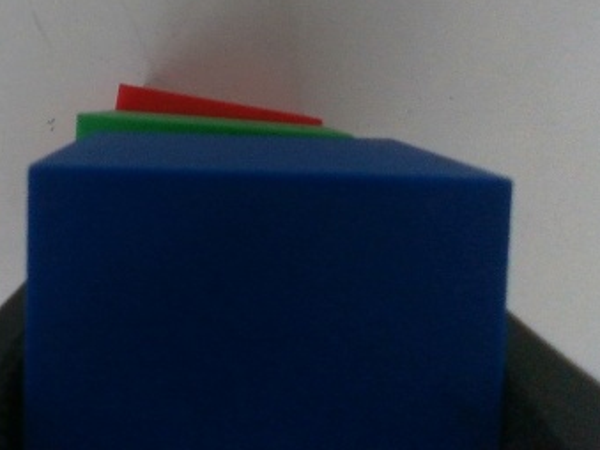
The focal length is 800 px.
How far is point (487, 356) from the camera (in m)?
0.090
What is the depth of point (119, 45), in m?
0.243
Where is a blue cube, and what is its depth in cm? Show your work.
Pixel: (269, 271)
Edges: (27, 292), (505, 292)
Size in the image = 505 − 27 = 478 px
Real size ≈ 5.6 cm
Distance = focal length × real size / size in the image = 800 × 5.6 / 478 = 9.4 cm
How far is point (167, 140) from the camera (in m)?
0.148
